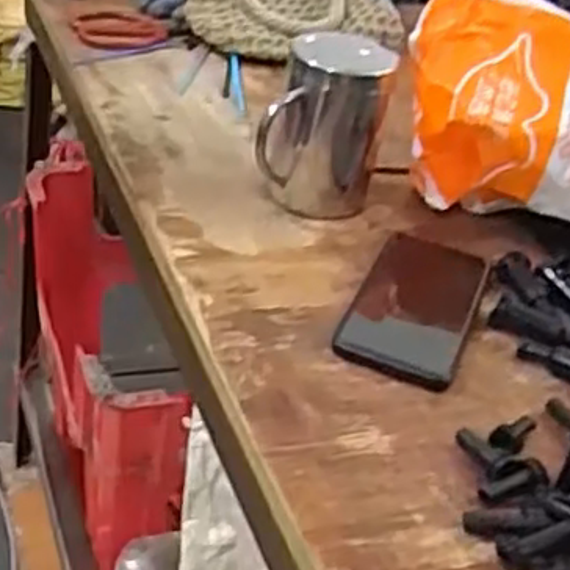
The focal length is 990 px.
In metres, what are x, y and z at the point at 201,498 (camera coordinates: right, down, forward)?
(-0.072, 0.184, 0.849)

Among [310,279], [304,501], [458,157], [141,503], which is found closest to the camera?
[304,501]

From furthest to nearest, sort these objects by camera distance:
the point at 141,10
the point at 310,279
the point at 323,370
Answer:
the point at 141,10 > the point at 310,279 > the point at 323,370

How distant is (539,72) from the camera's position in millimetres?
728

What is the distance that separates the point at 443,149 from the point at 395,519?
33.7 centimetres

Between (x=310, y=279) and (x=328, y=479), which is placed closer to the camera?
(x=328, y=479)

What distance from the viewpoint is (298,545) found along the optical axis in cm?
48.1

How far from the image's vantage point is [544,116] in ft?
2.277

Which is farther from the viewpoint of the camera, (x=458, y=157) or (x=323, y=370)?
(x=458, y=157)

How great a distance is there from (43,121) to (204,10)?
0.798ft

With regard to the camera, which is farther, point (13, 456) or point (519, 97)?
point (13, 456)

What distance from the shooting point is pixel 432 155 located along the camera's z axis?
74.6cm

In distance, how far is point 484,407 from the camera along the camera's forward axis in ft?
1.944

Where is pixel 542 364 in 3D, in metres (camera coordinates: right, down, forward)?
(0.157, 0.049, 0.625)

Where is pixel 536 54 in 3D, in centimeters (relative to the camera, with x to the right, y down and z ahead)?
(18.0, -16.7, 73.2)

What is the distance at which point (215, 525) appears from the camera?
0.847 meters

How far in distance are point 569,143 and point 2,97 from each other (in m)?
1.822

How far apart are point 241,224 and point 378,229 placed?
10.7cm

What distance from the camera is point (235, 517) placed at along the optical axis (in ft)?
2.809

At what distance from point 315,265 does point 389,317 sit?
13.4cm

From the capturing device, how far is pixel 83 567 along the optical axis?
1.186 metres

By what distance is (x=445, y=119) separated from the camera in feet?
2.322

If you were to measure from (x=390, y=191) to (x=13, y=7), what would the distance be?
1597 millimetres
